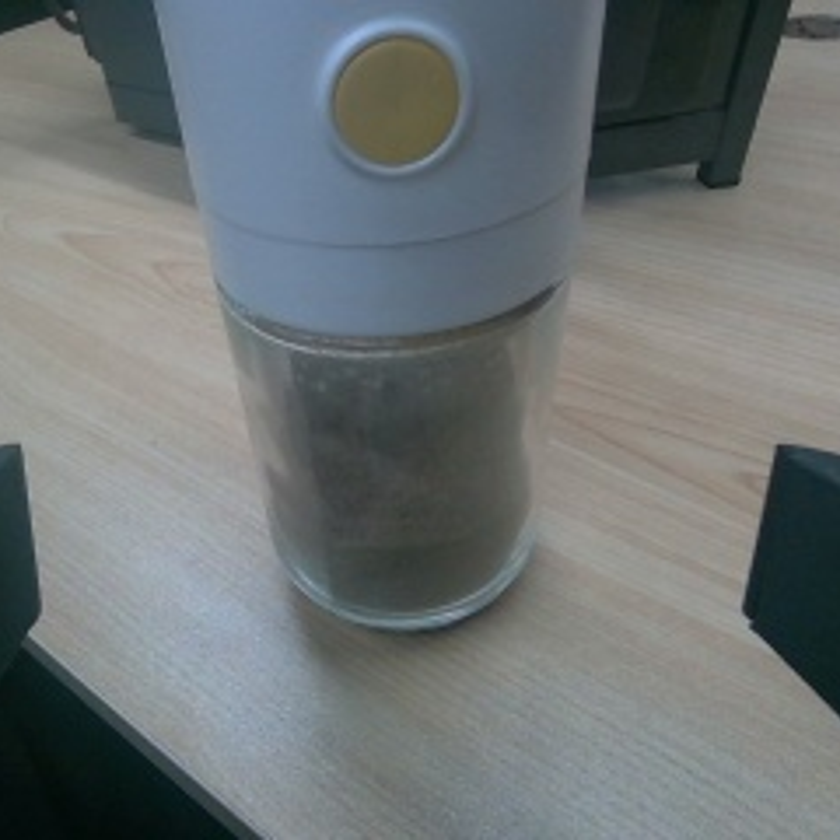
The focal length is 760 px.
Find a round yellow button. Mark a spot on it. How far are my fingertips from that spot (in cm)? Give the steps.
Where the fingertips would meet: pixel (384, 464), depth ≈ 11.2 cm
Round yellow button: pixel (393, 106), depth ≈ 8.4 cm
Ahead = object depth - fingertip depth = 8.4 - 11.2 = -2.8 cm
Right of the fingertips ≈ -0.1 cm
Down from the fingertips ≈ -4.1 cm
Straight-line distance = sqrt(ahead^2 + right^2 + down^2) = sqrt((-2.8)^2 + (-0.1)^2 + (-4.1)^2) = 5.0 cm
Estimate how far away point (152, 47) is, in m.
0.34
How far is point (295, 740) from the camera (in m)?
0.14
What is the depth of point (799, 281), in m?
0.24
